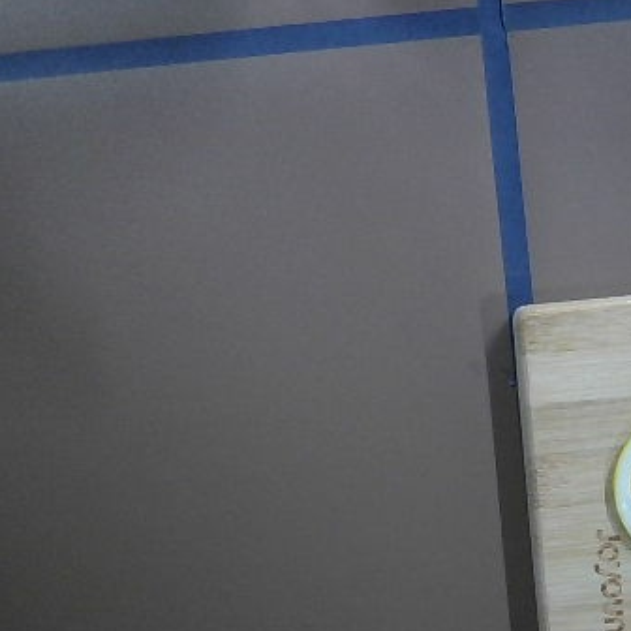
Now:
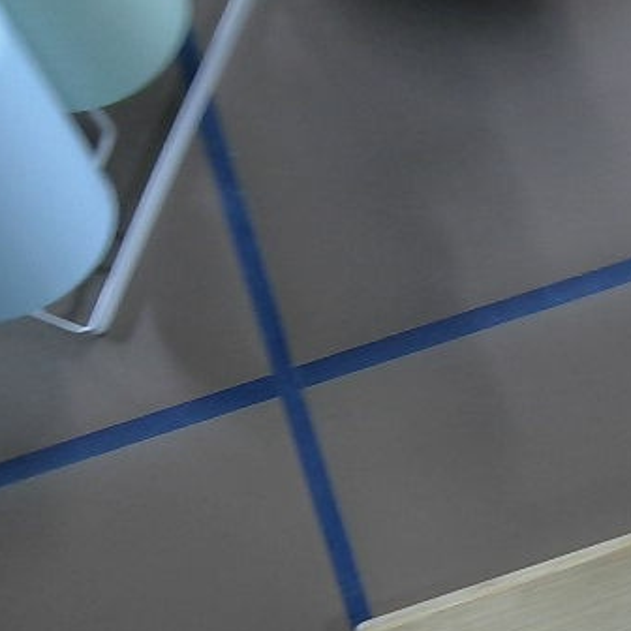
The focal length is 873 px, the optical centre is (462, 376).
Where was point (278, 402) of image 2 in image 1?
[477, 41]
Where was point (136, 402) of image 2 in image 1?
[318, 4]
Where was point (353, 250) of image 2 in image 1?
out of view
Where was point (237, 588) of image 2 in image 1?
[393, 240]
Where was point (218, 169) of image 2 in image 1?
out of view
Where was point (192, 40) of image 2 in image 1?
out of view
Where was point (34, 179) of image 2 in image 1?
out of view
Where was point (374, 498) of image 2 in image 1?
[563, 174]
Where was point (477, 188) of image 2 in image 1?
out of view
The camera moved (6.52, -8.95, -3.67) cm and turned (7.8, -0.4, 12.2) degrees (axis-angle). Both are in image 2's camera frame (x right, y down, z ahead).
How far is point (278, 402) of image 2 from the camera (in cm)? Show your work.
In image 1: (477, 41)
Lens distortion: small
Without the rotation = (477, 41) rotated by (-7.8, 0.4, -12.2) degrees = (426, 174)
Disparity in y = 174 - 402 = -228 px
Pixels from centre = 174 - 376 = -202 px
Depth = (focal length * move down - pixels from centre * move ahead) / disparity = (873 * (-8.95) - (-202) * (-3.67)) / (-228) = (-7813.35 - 741.34) / (-228) = -8554.69 / (-228) = 37.5 cm
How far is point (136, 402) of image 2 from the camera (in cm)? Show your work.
In image 1: (318, 4)
Lens distortion: small
Without the rotation = (318, 4) rotated by (-7.8, 0.4, -12.2) degrees = (271, 173)
Disparity in y = 173 - 402 = -229 px
Pixels from centre = 173 - 376 = -203 px
Depth = (focal length * move down - pixels from centre * move ahead) / disparity = (873 * (-8.95) - (-203) * (-3.67)) / (-229) = (-7813.35 - 745.01) / (-229) = -8558.36 / (-229) = 37.4 cm
